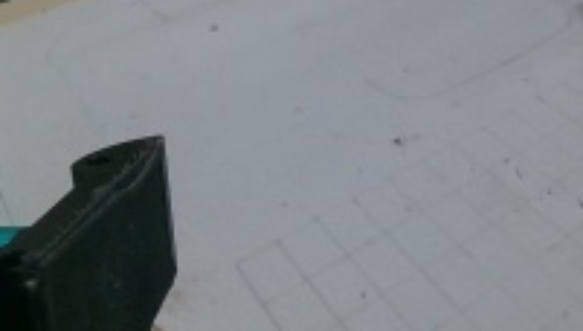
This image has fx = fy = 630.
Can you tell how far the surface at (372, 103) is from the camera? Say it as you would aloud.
three hundred twenty-seven millimetres
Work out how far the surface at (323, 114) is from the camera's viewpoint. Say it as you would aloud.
three hundred twenty-five millimetres
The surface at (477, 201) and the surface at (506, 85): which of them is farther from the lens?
the surface at (506, 85)
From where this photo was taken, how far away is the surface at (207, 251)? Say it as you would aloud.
two hundred seventy millimetres
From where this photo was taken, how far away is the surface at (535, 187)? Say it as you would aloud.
two hundred seventy-three millimetres
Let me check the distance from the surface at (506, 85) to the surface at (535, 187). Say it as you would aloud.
seventy-five millimetres
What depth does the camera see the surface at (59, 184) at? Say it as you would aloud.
three hundred ten millimetres
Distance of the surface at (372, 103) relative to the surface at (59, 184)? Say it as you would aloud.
one hundred fifty-eight millimetres
